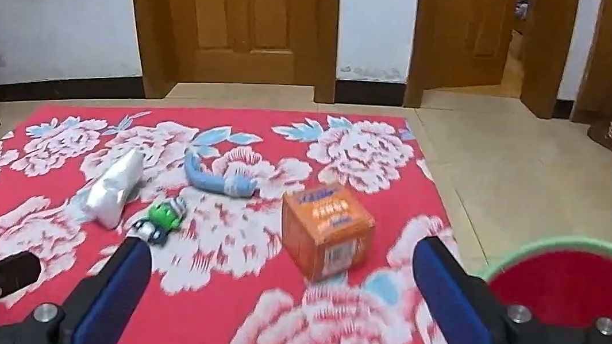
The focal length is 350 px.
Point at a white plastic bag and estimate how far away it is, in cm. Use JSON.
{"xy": [114, 187], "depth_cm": 26.8}
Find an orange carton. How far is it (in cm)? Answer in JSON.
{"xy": [327, 224], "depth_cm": 20.7}
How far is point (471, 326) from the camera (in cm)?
6.8
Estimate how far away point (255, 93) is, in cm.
179.4
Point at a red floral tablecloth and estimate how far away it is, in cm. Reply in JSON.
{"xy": [222, 290], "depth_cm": 21.5}
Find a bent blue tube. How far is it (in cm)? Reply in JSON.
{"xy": [216, 178], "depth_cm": 29.5}
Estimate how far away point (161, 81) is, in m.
1.764
